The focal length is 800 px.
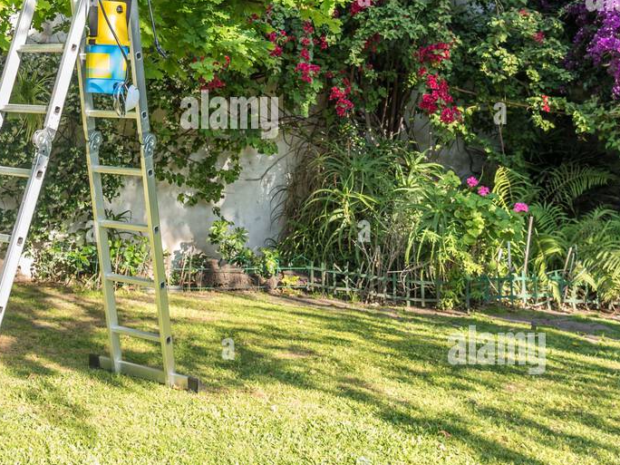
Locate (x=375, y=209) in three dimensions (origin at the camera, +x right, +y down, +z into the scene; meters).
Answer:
(0.67, -0.24, 8.43)

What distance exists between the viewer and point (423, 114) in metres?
9.74

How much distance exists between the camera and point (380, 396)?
515 centimetres

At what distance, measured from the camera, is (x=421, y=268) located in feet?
26.4

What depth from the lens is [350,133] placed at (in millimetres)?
9261

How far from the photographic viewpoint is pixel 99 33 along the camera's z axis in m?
4.35

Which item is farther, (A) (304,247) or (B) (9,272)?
(A) (304,247)

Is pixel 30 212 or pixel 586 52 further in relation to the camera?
pixel 586 52

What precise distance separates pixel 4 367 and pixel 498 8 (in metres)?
6.60

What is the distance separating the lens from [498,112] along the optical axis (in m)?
9.29

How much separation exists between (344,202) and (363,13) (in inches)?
83.5

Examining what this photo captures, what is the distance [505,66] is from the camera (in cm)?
885

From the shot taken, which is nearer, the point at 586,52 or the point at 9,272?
the point at 9,272

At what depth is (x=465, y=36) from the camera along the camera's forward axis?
9.23 m

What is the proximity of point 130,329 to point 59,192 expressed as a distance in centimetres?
352

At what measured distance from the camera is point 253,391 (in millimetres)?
5126

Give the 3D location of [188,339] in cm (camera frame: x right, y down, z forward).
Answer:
(-96, 84, 632)

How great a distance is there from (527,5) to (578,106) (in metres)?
1.42

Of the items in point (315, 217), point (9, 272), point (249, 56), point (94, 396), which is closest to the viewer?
point (9, 272)

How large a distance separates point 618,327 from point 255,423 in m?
4.32

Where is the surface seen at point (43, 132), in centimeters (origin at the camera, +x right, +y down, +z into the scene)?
(-134, -50, 389)

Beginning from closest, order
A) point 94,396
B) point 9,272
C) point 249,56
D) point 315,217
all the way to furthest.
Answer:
1. point 9,272
2. point 94,396
3. point 249,56
4. point 315,217

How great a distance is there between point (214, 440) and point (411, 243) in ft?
13.7
